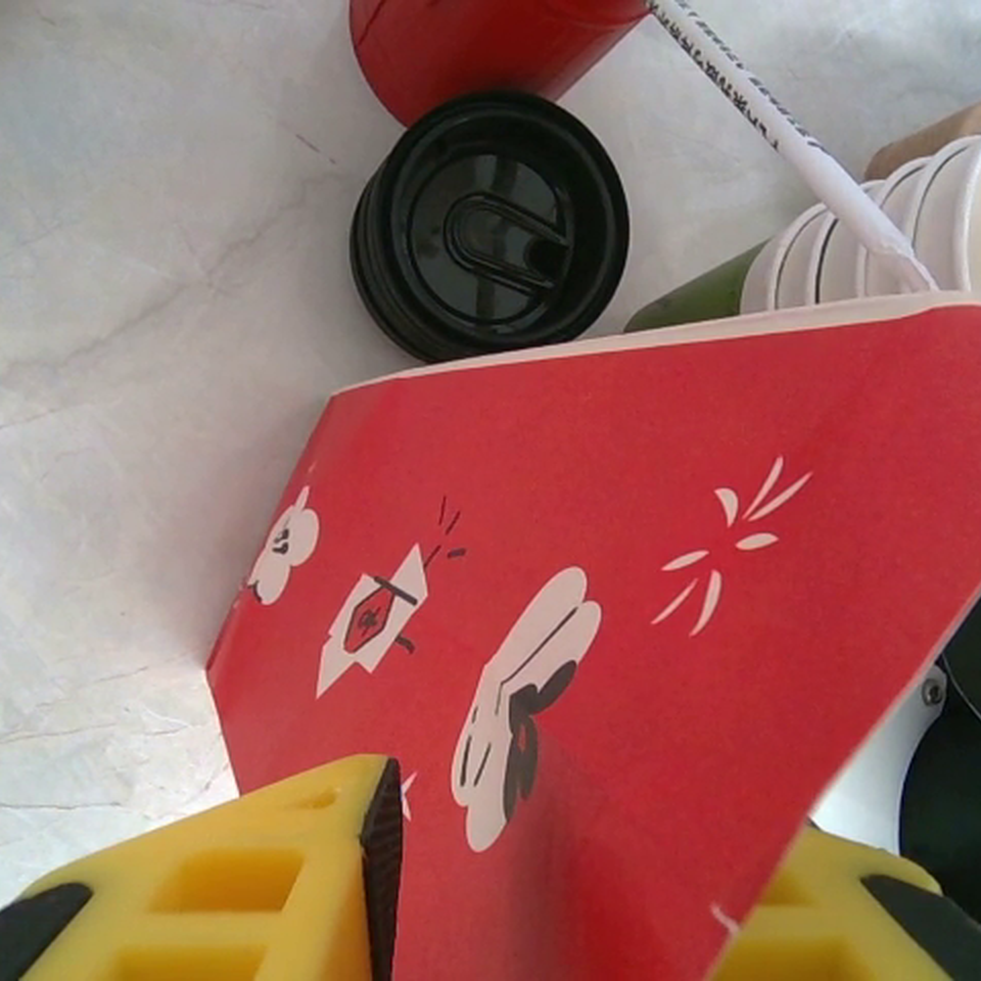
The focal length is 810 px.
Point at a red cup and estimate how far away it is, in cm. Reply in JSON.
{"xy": [428, 52], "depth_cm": 28.0}
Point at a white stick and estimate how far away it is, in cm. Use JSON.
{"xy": [769, 117], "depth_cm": 17.4}
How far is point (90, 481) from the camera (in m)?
0.266
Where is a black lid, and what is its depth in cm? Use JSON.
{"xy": [491, 225], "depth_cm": 28.8}
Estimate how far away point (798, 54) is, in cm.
42.5
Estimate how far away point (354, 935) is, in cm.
6.5
